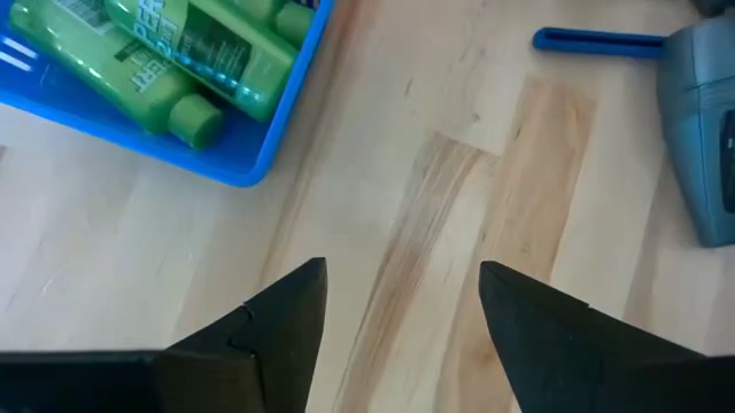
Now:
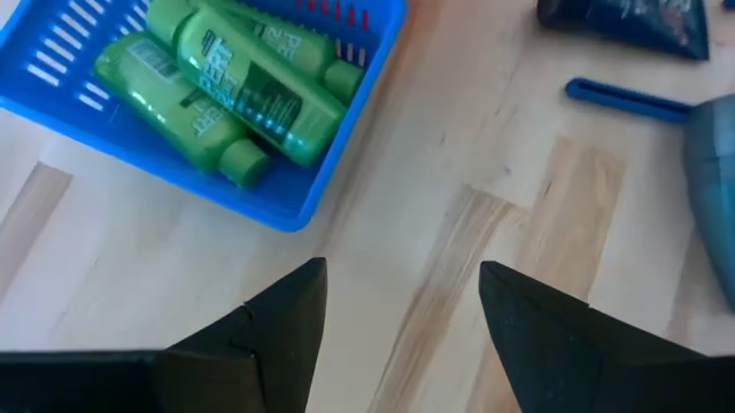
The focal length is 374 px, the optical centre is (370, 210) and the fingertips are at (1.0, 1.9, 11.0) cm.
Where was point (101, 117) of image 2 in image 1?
[30, 78]
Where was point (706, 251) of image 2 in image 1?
[677, 182]
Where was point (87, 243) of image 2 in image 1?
[34, 217]
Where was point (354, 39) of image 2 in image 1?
out of view
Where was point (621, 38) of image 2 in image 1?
out of view
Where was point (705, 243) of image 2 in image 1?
[677, 175]
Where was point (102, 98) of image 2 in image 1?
[28, 56]
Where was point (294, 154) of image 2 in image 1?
[249, 107]
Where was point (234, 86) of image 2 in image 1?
[173, 33]
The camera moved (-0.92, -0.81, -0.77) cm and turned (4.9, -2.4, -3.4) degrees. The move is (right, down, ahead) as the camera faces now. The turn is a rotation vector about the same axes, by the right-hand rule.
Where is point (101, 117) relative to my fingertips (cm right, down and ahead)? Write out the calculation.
Same point in image 1: (30, 78)
Lens distortion: small
Without the rotation = (30, 78) rotated by (-4.9, 2.4, 3.4) degrees = (73, 99)
Parallax in x = 73 - 101 = -28 px
Pixels from centre = 73 - 370 = -297 px
Depth = (focal length · move right - pixels from centre · move ahead) / parallax = (374 · (-0.92) - (-297) · (-0.77)) / (-28) = (-344.08 - 228.69) / (-28) = -572.77 / (-28) = 20.5 cm
Right of the camera ≈ -15.0 cm
Down from the camera ≈ -5.2 cm
Offset = (right, down, depth) - fingertips = (-15.0, -5.2, 20.5) - (1.0, 1.9, 11.0) = (-16.0, -7.1, 9.5) cm
Between the fingers? no
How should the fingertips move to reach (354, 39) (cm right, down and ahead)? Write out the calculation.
Same point in image 1: out of view, so can't triangulate
Depth by eye ≈ 19.6 cm
Right of the camera = (x - centre x) · depth / focal length = (354 - 370) · 19.6 / 374 = -0.8 cm
Down from the camera = (y - centre y) · depth / focal length = (39 - 210) · 19.6 / 374 = -9.0 cm
Offset = (right, down, depth) - fingertips = (-0.8, -9.0, 19.6) - (1.0, 1.9, 11.0) = (-1.8, -10.9, 8.6) cm
Between the fingers? no
